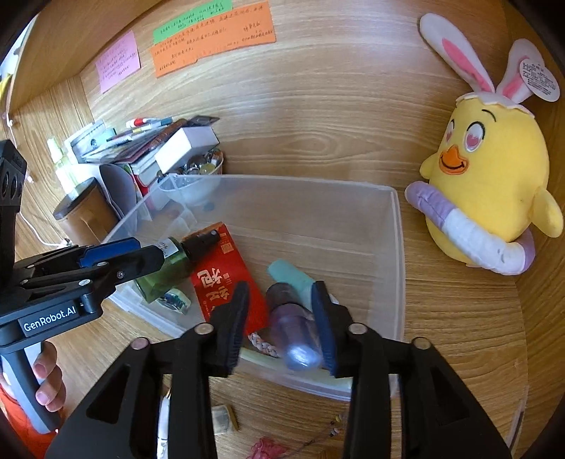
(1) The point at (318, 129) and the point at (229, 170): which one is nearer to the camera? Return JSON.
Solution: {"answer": "point at (318, 129)"}
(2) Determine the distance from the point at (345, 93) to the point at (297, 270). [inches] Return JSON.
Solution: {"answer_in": 8.5}
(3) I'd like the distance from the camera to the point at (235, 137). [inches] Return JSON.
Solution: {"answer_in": 12.0}
